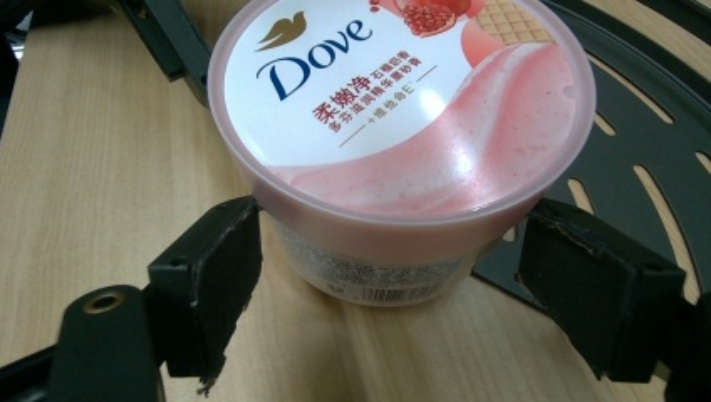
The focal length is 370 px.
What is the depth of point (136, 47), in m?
0.217
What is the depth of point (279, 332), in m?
0.140
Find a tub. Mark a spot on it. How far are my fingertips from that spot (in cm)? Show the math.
Where the fingertips would meet: at (383, 228), depth ≈ 11.2 cm
Tub: at (401, 118), depth ≈ 7.3 cm
Ahead = object depth - fingertip depth = 7.3 - 11.2 = -3.9 cm
Right of the fingertips ≈ 0.0 cm
Down from the fingertips ≈ -2.5 cm
Straight-line distance = √(ahead² + right² + down²) = √((-3.9)² + 0.0² + (-2.5)²) = 4.6 cm
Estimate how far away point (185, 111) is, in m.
0.194
